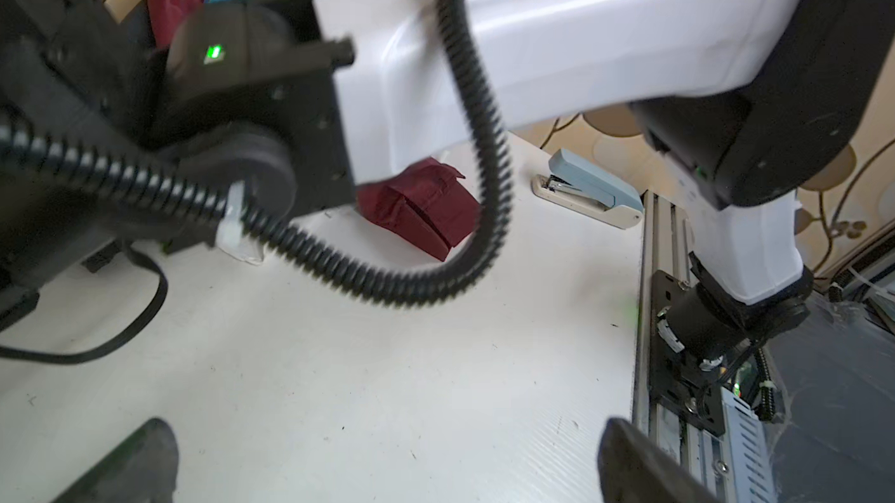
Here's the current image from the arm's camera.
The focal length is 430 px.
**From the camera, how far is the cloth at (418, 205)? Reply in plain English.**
0.450 m, roughly.

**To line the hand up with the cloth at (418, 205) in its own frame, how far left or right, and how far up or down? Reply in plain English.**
Move the gripper 0.036 m right and 0.120 m down.

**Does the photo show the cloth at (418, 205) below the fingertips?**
No.

